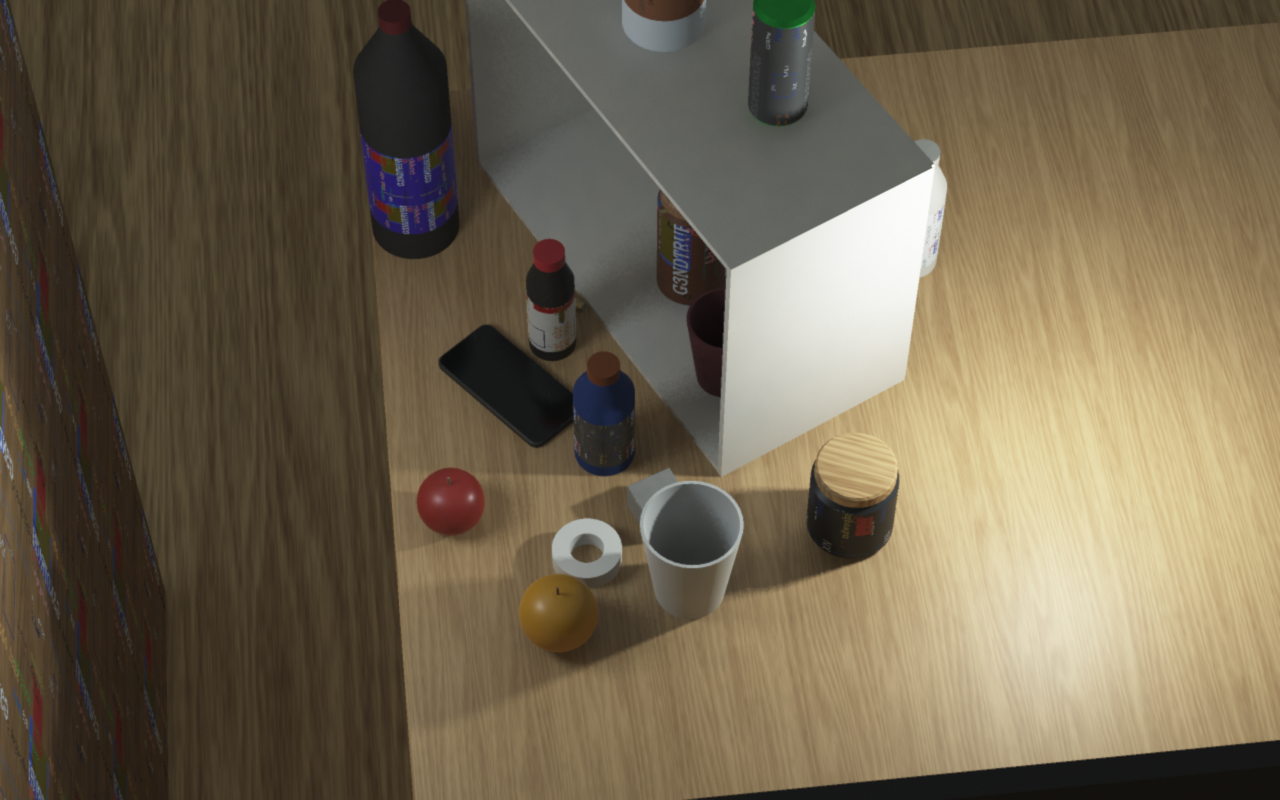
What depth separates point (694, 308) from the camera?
2603mm

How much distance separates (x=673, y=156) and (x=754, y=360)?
20.2cm

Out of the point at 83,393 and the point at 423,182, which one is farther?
the point at 83,393

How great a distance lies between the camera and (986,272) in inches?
108.07

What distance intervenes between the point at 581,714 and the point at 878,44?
1.965 m

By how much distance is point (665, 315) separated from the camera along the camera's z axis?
270.5 centimetres

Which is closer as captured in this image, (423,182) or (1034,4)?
(423,182)

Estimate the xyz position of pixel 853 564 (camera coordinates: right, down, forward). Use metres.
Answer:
(0.197, 0.152, 2.548)

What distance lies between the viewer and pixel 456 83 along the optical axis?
13.602ft

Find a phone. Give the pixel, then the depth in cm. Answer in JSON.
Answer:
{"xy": [510, 385], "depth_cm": 265.4}

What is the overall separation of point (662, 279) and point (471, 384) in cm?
21.5

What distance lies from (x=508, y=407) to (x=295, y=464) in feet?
3.816

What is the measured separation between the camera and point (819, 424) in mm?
2637

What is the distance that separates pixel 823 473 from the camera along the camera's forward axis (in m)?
2.485

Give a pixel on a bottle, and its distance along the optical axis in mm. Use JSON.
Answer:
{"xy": [406, 137], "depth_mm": 2602}

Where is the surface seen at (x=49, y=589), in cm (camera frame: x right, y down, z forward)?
(-56.4, 18.1, 263.8)

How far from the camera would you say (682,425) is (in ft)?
8.645

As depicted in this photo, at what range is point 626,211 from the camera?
278.0cm

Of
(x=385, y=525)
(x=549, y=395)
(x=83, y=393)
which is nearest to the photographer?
(x=549, y=395)
